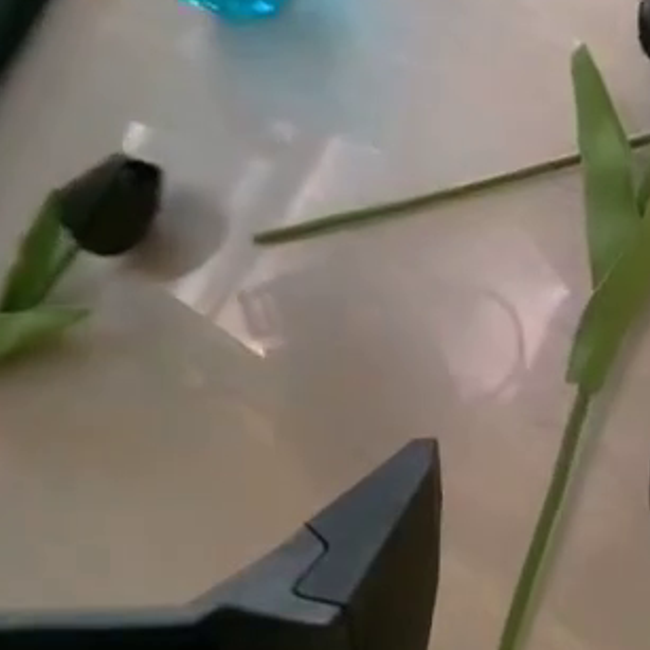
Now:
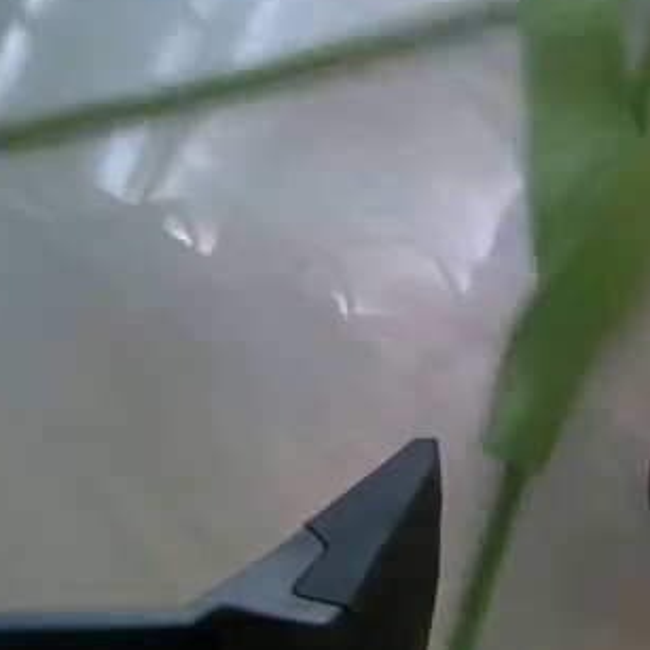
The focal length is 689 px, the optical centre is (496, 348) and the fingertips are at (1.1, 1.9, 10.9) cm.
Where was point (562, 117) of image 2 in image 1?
[608, 215]
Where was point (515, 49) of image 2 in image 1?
[581, 180]
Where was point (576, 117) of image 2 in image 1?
[610, 212]
